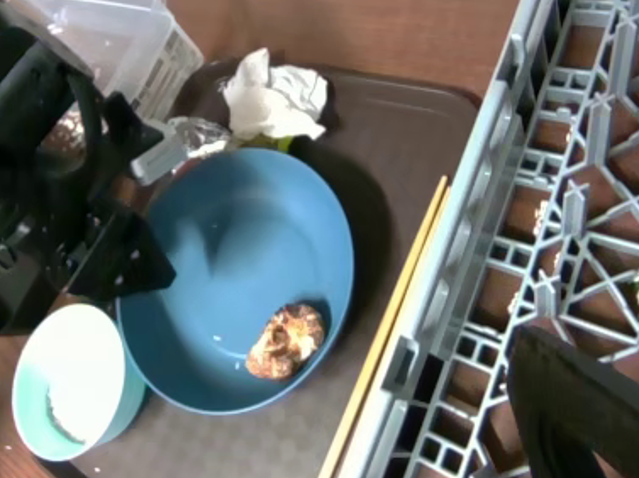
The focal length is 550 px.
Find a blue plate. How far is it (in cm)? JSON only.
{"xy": [248, 221], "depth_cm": 47.4}
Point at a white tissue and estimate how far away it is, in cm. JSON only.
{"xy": [278, 95], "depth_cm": 48.5}
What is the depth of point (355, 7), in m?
0.519
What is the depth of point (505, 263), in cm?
35.7
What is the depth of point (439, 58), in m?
0.458
